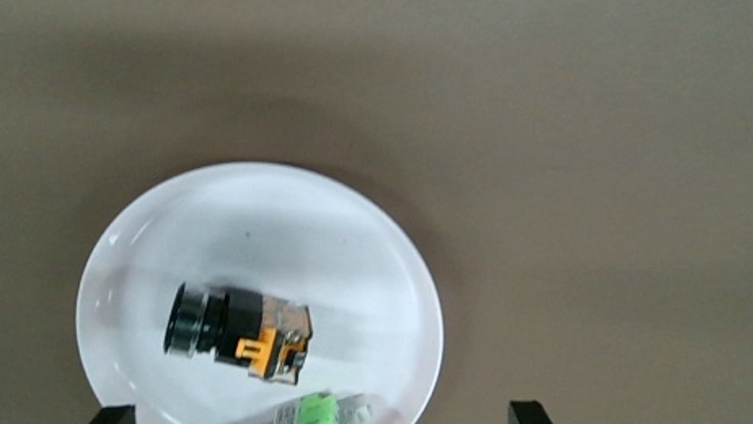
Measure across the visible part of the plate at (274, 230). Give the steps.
True size ≈ 18.4 cm
Edge pixels: (77, 330), (440, 316)
Apparent size = sqrt((440 - 77)^2 + (330 - 316)^2) = 363 px
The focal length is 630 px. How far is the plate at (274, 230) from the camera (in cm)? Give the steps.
Depth = focal length * true size / apparent size = 630 * 18.4 / 363 = 31.9 cm
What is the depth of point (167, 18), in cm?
29.2
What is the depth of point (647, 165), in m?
0.306
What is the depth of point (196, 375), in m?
0.340
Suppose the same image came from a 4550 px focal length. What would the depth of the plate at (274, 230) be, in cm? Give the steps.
Depth = focal length * true size / apparent size = 4550 * 18.4 / 363 = 230.6 cm
